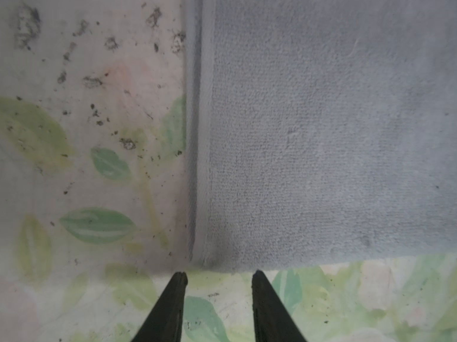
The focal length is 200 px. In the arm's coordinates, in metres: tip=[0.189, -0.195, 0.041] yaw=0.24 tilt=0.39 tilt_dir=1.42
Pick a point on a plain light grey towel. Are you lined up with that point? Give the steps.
Plain light grey towel: pixel (349, 100)
Spot straight below the gripper: (210, 254)
Gap right in the image ≈ 0.082 m
Gap up in the image ≈ 0.087 m
Image right, in the arm's axes = (cos(yaw), sin(yaw)) = (cos(0.24), sin(0.24)) = (0.971, 0.238)
Image up, in the arm's axes = (-sin(yaw), cos(yaw)) = (-0.238, 0.971)
Move = gap right × image right + gap up × image up = 0.082 × (0.971, 0.238) + 0.087 × (-0.238, 0.971) = (0.059, 0.104) m
Target = tip + move = (0.189, -0.195) + (0.059, 0.104) = (0.248, -0.091) m
Distance to move = √(0.059² + 0.104²) = 0.120 m
Lined up (within 0.02 m)? 0.120 ≥ 0.02, so no
